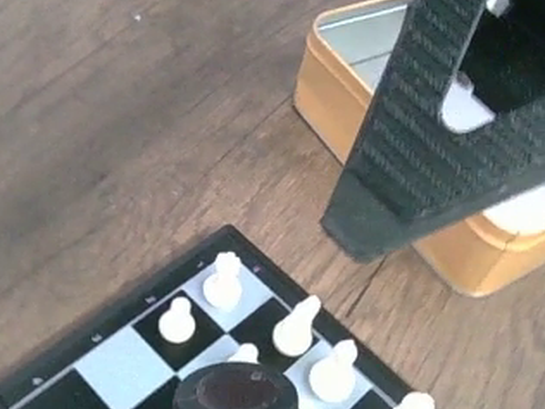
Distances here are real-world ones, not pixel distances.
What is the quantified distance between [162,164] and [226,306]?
4.36 inches

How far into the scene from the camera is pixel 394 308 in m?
0.358

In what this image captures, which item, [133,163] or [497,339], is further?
[133,163]

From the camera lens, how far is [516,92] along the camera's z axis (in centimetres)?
17.2

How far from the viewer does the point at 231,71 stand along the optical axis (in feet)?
1.493

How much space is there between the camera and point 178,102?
0.428 metres

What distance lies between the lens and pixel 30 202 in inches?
14.20

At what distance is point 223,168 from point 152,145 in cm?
4.4

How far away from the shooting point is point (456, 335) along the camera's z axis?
354mm

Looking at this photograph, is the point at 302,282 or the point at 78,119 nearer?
the point at 302,282

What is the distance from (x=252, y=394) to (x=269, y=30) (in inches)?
17.09

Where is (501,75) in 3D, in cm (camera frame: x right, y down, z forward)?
(5.7, -3.2, 17.3)

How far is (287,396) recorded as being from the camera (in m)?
0.083

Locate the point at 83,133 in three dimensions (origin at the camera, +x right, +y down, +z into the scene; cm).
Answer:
(-11.3, -4.2, 39.9)

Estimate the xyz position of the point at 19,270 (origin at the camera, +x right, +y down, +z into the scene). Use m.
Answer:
(-0.128, 0.033, 0.333)

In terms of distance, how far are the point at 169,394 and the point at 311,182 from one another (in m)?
0.165

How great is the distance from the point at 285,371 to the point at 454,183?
0.714 feet

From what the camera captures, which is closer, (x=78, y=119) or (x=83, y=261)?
(x=83, y=261)

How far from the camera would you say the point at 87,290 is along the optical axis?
33.2cm

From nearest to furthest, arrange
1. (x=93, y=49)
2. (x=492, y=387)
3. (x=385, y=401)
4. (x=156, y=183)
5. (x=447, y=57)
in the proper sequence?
(x=447, y=57) < (x=385, y=401) < (x=492, y=387) < (x=156, y=183) < (x=93, y=49)

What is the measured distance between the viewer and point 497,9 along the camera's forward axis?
0.577 feet

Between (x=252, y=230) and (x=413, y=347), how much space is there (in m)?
0.105

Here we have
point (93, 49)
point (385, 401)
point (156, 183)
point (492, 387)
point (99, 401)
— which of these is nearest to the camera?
point (99, 401)
